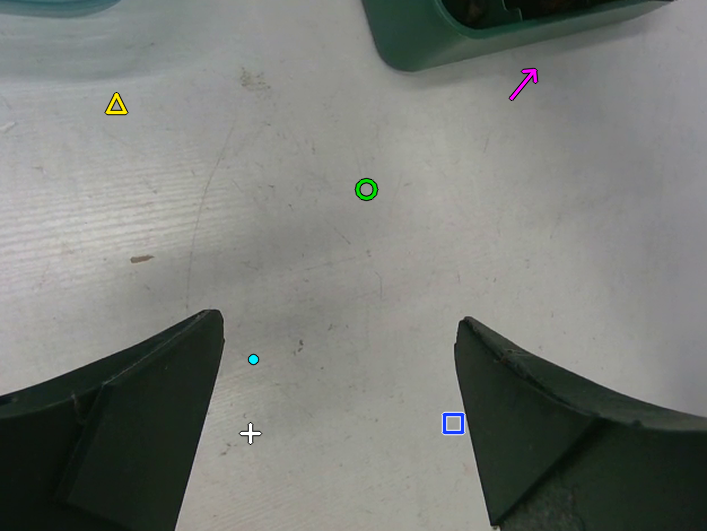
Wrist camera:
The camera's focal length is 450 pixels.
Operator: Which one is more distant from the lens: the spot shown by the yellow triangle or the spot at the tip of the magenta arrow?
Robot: That's the spot at the tip of the magenta arrow.
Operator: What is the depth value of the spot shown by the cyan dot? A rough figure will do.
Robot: 286mm, roughly.
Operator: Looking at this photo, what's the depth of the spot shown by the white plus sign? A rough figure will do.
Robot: Looks like 286mm.
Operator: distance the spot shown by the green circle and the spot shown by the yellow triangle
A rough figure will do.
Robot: Straight line: 162mm.
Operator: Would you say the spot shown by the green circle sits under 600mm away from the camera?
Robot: Yes.
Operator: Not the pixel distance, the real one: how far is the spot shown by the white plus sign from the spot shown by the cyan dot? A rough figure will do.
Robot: Just about 48mm.
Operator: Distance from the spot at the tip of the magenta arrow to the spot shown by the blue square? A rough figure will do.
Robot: roughly 298mm
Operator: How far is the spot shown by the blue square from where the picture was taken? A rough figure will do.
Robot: The camera is 350mm from the spot shown by the blue square.
